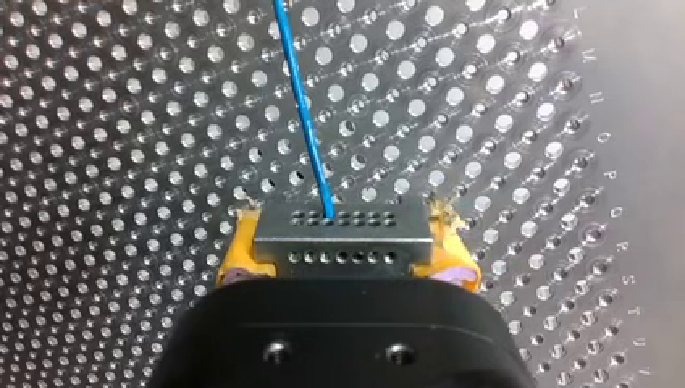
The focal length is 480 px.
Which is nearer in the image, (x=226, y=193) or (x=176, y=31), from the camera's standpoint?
(x=176, y=31)

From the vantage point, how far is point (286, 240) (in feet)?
0.392

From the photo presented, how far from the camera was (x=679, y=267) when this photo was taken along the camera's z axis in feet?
0.837

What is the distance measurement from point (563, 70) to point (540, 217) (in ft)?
0.255

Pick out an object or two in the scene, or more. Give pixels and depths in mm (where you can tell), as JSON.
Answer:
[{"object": "grey connector", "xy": [341, 235], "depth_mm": 119}, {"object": "blue cable", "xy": [302, 104]}]

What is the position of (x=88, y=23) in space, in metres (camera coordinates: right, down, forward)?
(-0.150, -0.105, 0.289)

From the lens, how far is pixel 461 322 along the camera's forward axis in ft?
0.264

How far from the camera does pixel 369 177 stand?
28.0cm

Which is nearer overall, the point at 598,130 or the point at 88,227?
the point at 598,130

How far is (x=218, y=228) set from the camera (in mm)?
321

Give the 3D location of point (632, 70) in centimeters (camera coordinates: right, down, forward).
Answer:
(13.6, -6.0, 22.6)

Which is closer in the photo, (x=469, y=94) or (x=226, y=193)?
(x=469, y=94)

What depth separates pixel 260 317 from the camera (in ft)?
0.267

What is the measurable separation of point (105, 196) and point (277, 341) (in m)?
0.304

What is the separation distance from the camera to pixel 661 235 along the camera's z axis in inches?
9.90

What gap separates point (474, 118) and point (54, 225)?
30.6cm

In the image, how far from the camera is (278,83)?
0.894 ft

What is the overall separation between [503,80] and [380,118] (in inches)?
2.58
